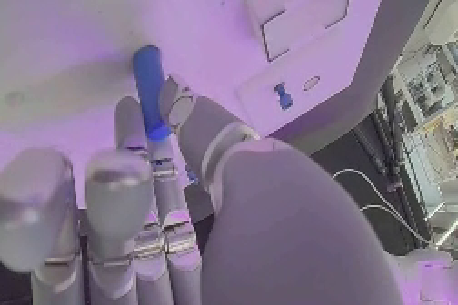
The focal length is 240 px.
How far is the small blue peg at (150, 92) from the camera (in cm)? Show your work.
Actual size ≈ 4.6 cm
Opposite edges: (144, 48), (158, 139)
Apparent size = √((158 − 144)² + (139 − 48)²) = 92 px
Depth = focal length × actual size ÷ apparent size = 240 × 4.6 ÷ 92 = 12.0 cm
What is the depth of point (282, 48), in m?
0.160
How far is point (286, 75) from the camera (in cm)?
23.1
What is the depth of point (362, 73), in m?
0.327
